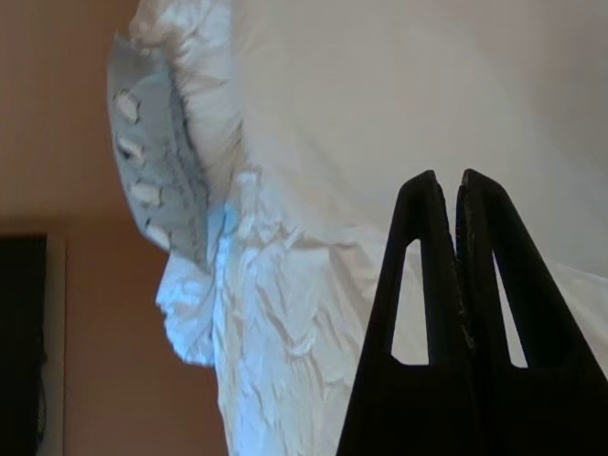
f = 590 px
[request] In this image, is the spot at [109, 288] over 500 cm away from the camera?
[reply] no
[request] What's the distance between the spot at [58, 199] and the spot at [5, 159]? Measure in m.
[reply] 0.329 m
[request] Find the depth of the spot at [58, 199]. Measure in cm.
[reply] 317.2 cm
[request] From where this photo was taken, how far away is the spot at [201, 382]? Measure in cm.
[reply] 283.5 cm
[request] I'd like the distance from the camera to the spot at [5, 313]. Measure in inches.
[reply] 112.7 in
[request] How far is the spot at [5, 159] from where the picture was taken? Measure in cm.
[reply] 292.2 cm
